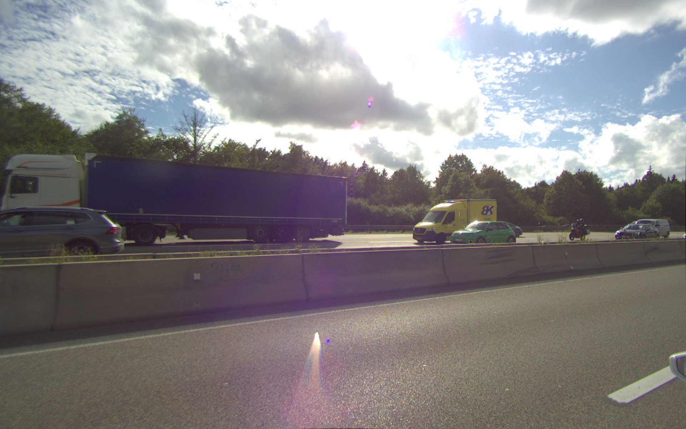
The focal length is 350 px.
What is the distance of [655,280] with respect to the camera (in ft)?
29.0

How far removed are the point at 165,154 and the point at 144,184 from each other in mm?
33672

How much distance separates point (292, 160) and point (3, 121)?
130 ft

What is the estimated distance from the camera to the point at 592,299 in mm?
6606

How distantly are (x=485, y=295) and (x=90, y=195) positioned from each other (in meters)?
16.9

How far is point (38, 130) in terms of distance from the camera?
37699 millimetres

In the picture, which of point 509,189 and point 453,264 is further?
point 509,189

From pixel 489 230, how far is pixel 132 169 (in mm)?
18096

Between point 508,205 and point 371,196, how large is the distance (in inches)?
923

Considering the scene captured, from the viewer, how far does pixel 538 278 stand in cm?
882

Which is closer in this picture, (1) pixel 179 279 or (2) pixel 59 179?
(1) pixel 179 279

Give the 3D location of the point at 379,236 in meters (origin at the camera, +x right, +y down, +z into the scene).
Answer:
(2.50, 1.34, 25.78)

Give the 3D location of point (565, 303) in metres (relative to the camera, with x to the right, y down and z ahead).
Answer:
(3.89, 1.47, 6.24)

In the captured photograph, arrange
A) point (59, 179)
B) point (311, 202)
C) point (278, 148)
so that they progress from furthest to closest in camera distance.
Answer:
point (278, 148) > point (311, 202) > point (59, 179)

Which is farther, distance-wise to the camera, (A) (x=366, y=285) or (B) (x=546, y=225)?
(B) (x=546, y=225)

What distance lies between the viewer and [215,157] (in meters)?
52.6

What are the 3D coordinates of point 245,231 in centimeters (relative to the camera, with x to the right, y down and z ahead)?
(-550, 74, 1942)

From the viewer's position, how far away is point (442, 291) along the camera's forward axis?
7029 mm

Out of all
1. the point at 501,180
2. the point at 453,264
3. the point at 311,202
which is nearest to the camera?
the point at 453,264

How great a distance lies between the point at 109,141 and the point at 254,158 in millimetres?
18063

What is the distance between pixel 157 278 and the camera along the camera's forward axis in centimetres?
519

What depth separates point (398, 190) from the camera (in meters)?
77.3

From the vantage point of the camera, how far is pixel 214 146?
183 ft
